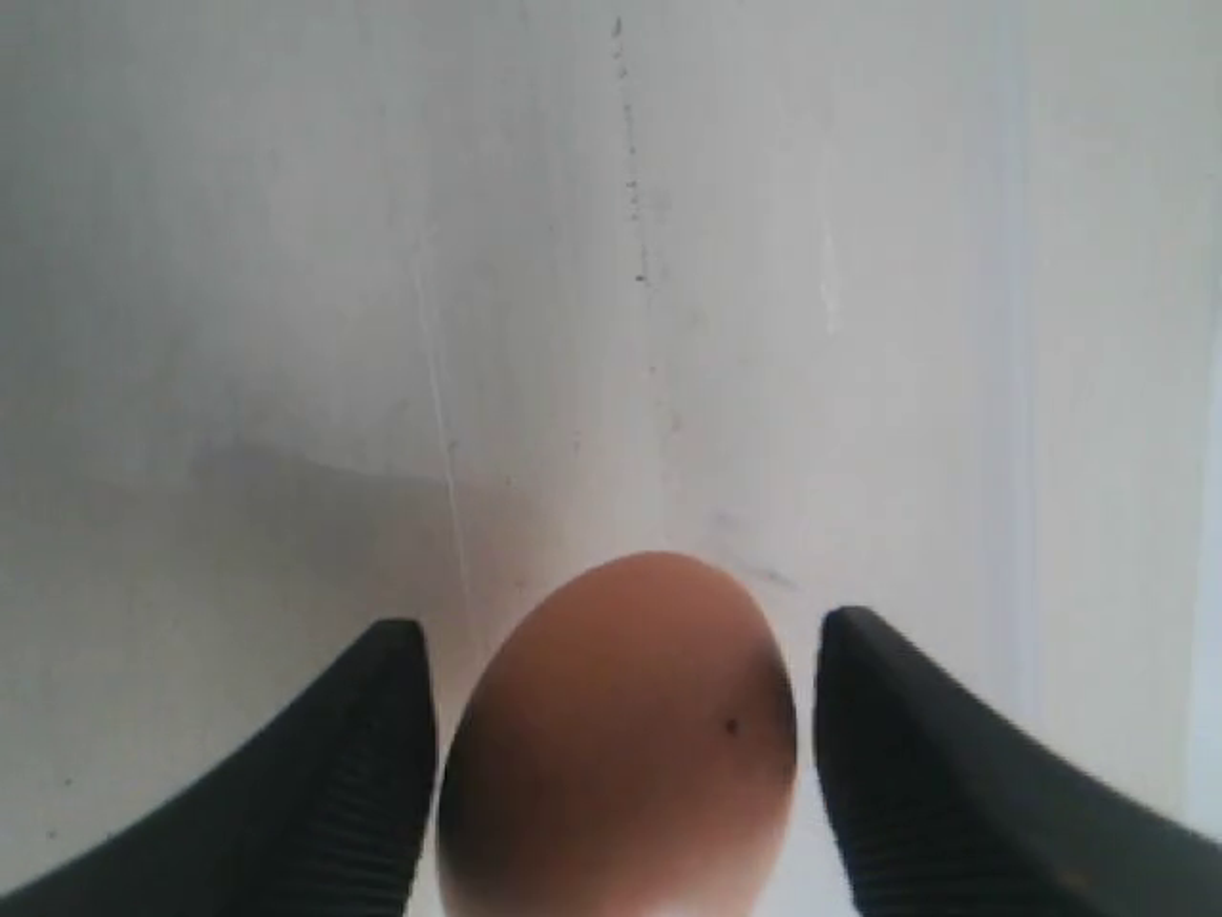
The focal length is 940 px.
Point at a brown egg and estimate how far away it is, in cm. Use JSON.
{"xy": [621, 765], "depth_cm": 10.2}
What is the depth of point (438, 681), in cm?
13.8
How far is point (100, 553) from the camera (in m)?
0.107
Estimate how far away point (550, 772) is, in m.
0.102
